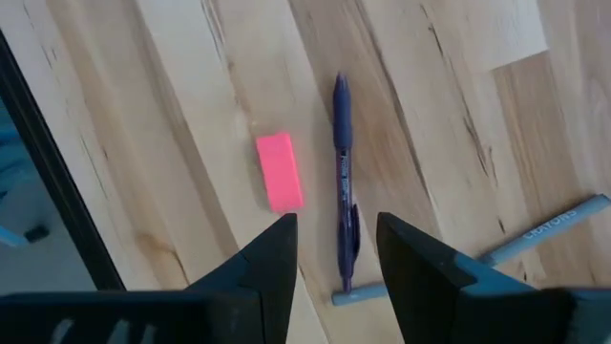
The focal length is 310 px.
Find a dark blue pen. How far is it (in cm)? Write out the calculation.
Pixel: (348, 232)
Opposite edges: (342, 74), (350, 289)
Size in pixels = sqrt((350 - 342)**2 + (289 - 74)**2) = 215 px
Physical size ~ 14.0 cm
Distance from the camera = focal length * physical size / size in pixels = 310 * 14.0 / 215 = 20.2 cm
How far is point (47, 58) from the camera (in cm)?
20.1
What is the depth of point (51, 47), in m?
0.199
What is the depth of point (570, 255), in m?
0.198
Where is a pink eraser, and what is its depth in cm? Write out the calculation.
Pixel: (274, 146)
Opposite edges: (264, 176), (296, 169)
Size in pixels = sqrt((296 - 264)**2 + (176 - 169)**2) = 33 px
Physical size ~ 2.1 cm
Distance from the camera = focal length * physical size / size in pixels = 310 * 2.1 / 33 = 19.7 cm
